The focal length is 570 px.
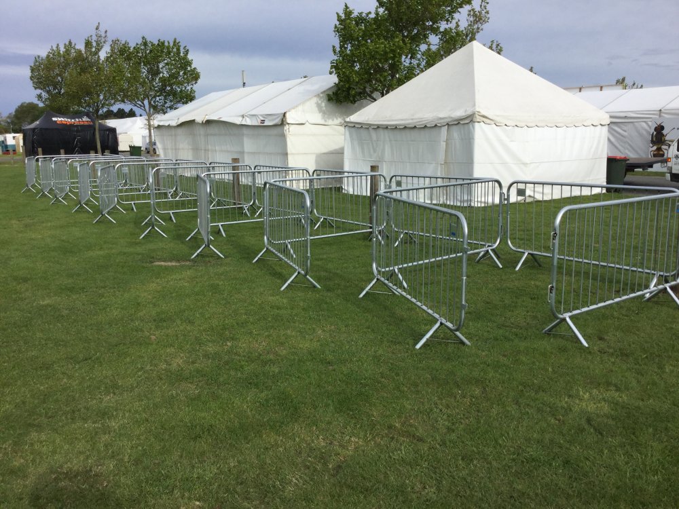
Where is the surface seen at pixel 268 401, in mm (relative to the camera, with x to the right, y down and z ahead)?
(-557, 1154, 4480)

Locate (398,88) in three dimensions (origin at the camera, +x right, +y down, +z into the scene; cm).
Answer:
(193, -541, 1859)

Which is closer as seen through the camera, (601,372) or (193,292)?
(601,372)

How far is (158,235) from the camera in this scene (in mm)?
11914

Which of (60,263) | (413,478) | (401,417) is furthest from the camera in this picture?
(60,263)

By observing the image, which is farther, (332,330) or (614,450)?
(332,330)

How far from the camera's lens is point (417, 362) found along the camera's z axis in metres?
5.20

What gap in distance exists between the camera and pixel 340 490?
3.41 meters

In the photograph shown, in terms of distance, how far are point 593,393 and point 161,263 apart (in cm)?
689

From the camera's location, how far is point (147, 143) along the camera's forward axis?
175 feet

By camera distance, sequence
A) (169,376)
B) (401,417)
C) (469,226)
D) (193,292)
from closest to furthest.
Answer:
(401,417)
(169,376)
(193,292)
(469,226)

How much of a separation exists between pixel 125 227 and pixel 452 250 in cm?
784

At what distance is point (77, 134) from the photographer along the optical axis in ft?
127

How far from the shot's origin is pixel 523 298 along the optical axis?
7.07 meters

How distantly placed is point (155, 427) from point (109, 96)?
38.9 m

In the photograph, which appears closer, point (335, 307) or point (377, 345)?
point (377, 345)

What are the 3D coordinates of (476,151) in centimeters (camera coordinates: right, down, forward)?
(363, -271, 1505)

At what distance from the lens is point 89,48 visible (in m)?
40.1

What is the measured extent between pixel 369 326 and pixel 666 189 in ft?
14.6

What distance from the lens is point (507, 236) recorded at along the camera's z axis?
27.9 ft

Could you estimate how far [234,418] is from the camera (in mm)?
4219

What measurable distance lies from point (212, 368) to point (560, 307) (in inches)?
161

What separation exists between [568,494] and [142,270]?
280 inches
